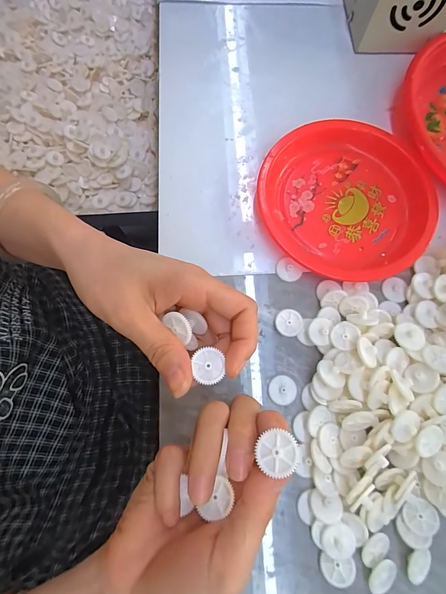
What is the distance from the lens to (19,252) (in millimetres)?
253

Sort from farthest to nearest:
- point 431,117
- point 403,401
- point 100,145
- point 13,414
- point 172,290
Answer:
point 100,145, point 431,117, point 13,414, point 403,401, point 172,290

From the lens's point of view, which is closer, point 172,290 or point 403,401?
point 172,290

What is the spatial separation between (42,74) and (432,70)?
510 mm

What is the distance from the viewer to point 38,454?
0.906 feet

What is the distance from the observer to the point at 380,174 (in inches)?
11.79

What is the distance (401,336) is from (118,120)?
451 millimetres

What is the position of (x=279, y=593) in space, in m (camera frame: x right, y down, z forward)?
(0.038, 0.192, 0.228)

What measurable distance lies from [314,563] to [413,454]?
0.322ft

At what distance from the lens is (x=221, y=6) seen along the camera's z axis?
0.349m

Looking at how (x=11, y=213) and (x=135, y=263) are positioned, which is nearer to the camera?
(x=135, y=263)

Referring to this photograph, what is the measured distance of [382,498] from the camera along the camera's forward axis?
9.10 inches

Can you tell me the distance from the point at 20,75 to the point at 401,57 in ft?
1.672

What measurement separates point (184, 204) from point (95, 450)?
247 millimetres

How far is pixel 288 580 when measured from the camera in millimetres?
230

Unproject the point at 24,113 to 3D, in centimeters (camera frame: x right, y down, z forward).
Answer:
(-27.1, -25.3, 44.9)

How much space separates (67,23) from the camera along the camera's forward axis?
1.653 ft

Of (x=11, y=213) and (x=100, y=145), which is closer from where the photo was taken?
(x=11, y=213)

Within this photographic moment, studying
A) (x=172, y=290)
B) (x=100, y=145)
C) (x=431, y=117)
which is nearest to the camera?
(x=172, y=290)

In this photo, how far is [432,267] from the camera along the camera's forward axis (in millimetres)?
276

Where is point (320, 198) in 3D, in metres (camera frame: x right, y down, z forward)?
(0.089, -0.091, 0.295)

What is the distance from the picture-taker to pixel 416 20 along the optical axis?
0.299 metres

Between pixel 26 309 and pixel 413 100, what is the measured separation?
395 mm
